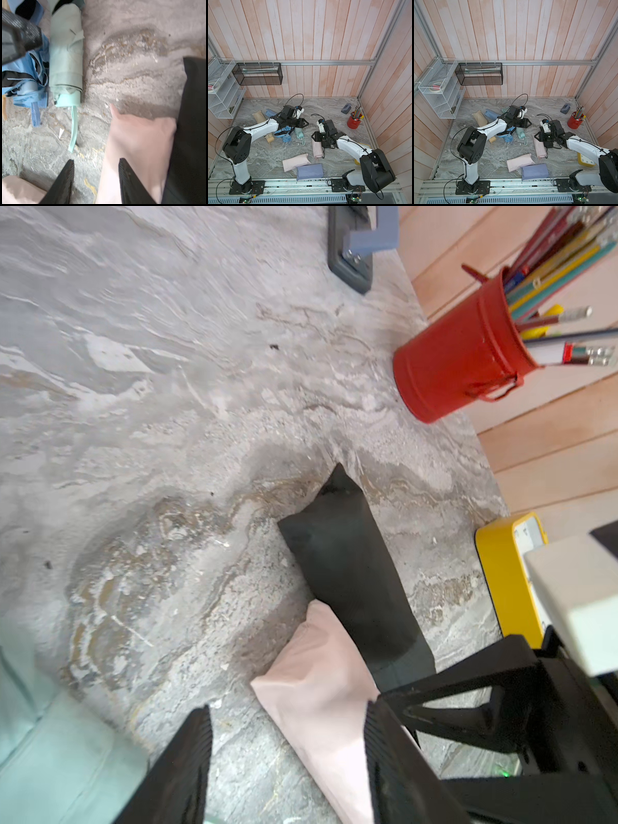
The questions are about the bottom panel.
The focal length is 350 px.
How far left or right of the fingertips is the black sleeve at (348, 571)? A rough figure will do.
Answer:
Right by 4 cm.
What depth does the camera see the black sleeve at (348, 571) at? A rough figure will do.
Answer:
23 cm.
